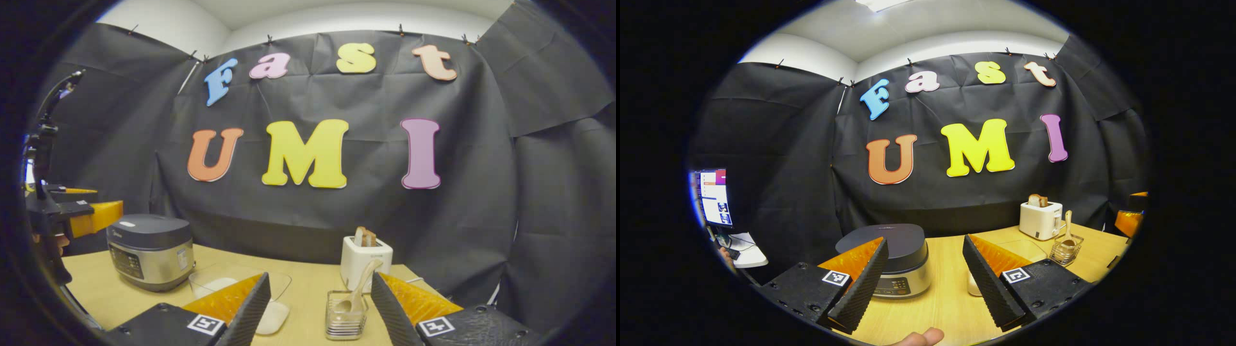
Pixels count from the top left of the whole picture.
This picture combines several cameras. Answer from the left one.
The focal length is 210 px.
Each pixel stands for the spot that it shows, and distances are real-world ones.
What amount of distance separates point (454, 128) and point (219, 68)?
1.396m

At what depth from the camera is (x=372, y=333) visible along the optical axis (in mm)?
288

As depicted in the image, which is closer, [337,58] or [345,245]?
[345,245]

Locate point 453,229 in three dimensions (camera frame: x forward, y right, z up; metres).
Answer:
(0.634, 0.557, -0.223)

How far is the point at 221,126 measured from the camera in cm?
101.2

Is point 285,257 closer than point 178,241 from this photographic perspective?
No

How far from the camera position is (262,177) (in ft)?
2.874

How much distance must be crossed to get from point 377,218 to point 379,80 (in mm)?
693

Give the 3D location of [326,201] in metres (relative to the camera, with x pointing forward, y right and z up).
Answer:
(0.787, 0.068, -0.118)

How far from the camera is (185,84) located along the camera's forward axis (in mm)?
1169

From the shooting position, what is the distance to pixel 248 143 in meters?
0.938

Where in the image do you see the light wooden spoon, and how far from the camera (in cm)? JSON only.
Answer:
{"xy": [363, 282], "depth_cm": 35.1}

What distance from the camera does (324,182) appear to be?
80.0 centimetres

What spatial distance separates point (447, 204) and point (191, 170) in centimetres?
118.5

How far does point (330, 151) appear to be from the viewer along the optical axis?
32.27 inches

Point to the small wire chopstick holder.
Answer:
(344, 318)

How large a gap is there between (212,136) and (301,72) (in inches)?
22.94

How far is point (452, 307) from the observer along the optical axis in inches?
2.57
